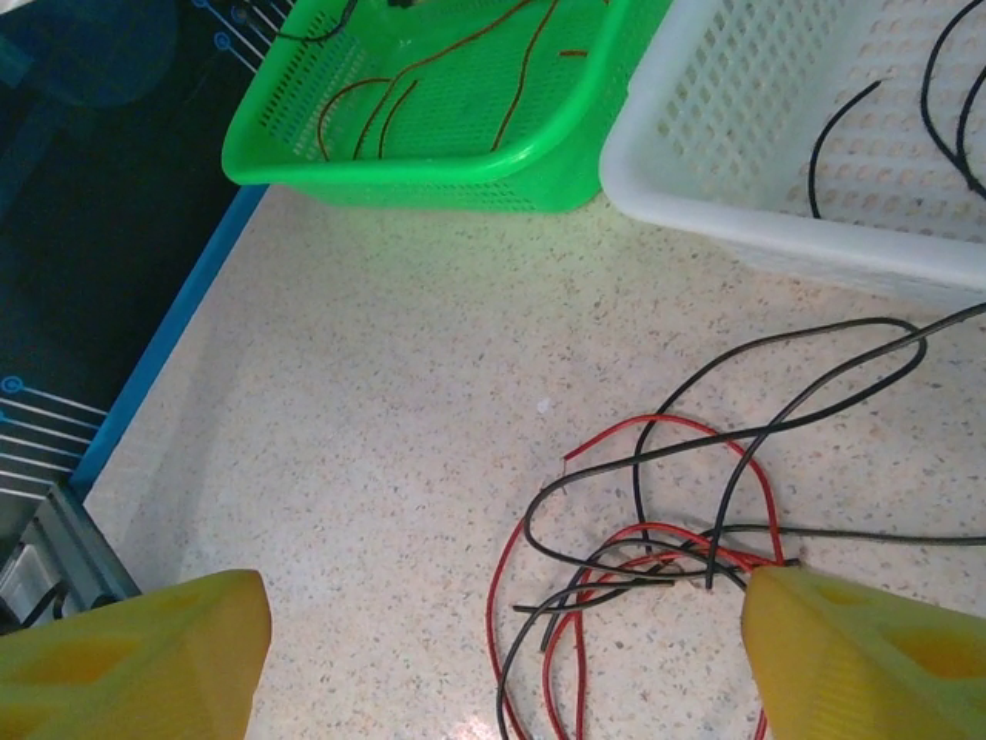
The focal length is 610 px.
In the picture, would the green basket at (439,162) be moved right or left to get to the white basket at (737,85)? right
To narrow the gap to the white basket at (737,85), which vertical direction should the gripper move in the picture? up
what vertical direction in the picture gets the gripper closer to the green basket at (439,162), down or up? up
